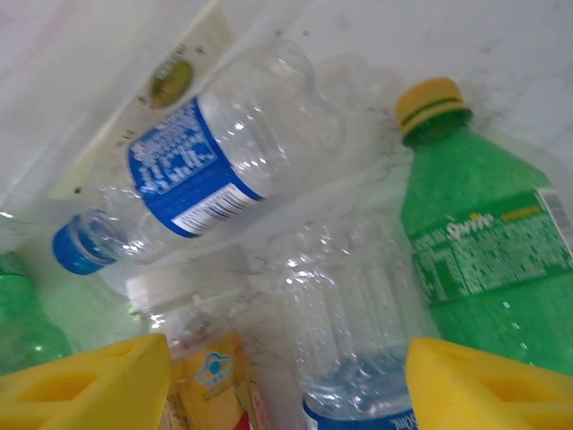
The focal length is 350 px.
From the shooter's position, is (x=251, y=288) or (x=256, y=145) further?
(x=251, y=288)

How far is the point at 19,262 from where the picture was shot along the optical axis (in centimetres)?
20.9

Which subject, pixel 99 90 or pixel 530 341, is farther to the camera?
pixel 99 90

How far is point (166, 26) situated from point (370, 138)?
0.139 meters

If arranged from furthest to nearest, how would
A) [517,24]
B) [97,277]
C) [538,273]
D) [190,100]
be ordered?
[97,277] → [517,24] → [190,100] → [538,273]

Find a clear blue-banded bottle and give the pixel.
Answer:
(345,305)

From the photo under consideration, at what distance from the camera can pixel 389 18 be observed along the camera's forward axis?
0.188 metres

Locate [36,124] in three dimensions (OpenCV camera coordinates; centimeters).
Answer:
(-16.0, -6.0, 22.3)

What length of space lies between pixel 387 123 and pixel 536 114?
0.073 meters

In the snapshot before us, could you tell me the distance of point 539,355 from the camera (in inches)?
4.61

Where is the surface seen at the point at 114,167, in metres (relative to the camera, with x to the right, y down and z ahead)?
(-0.077, -0.023, 0.157)

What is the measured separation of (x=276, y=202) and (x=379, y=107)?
7.5 cm

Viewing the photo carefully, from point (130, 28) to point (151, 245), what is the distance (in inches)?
5.63

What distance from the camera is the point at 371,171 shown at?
18.7 cm

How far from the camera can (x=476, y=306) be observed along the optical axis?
125mm

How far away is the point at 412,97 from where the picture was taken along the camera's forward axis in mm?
159

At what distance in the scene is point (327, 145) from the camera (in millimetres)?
153

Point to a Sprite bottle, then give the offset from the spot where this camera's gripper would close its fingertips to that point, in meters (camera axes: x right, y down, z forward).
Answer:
[474, 260], offset (0.067, -0.021, 0.032)

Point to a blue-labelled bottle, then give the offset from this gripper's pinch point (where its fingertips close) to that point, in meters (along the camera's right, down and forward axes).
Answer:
[207,171], offset (-0.032, -0.055, 0.049)

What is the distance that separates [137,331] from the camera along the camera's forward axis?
0.207 m
